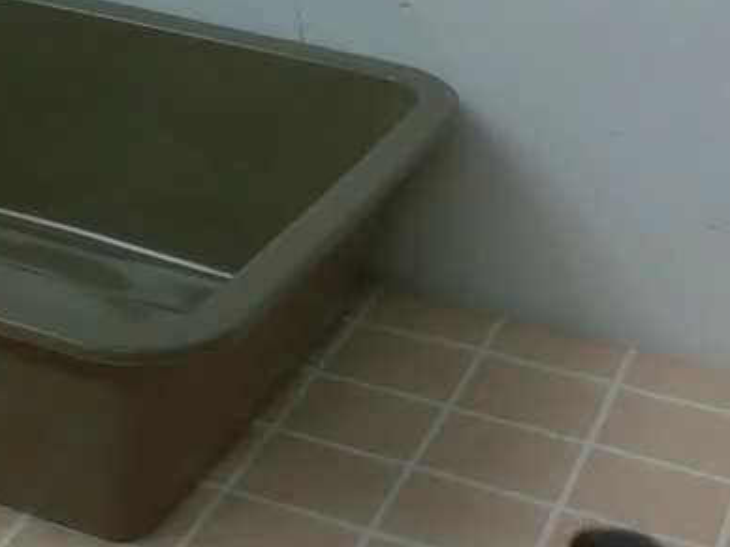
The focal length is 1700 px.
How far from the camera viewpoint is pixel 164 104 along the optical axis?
638 millimetres

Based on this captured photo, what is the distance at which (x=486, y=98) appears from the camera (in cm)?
61.5

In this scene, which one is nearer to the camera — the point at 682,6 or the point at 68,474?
the point at 68,474

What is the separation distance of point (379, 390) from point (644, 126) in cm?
12.8

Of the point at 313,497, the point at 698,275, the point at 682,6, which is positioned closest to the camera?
the point at 313,497

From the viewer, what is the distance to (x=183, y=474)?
508 mm

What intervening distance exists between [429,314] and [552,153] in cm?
7.6

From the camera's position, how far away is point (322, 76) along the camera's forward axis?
2.007ft

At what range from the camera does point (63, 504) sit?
49.8 cm

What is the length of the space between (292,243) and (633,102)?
0.531 feet

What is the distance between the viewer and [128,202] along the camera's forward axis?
656 millimetres

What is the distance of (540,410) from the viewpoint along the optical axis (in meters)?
0.587

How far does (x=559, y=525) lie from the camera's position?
0.530m

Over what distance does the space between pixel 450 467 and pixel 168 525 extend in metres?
0.096

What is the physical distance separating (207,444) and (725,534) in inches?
6.21

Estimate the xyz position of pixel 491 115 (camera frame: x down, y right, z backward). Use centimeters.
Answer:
(-5.7, 4.5, -61.7)

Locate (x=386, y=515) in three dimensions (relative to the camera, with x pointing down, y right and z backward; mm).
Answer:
(74, 6, -527)

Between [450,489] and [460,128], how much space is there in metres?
0.145

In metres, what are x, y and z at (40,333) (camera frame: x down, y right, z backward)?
(0.016, -0.084, -0.436)

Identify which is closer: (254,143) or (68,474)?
(68,474)

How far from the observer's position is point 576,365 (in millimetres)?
615

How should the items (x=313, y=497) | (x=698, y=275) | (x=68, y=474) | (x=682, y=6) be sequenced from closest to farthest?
(x=68, y=474)
(x=313, y=497)
(x=682, y=6)
(x=698, y=275)

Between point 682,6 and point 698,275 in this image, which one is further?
point 698,275
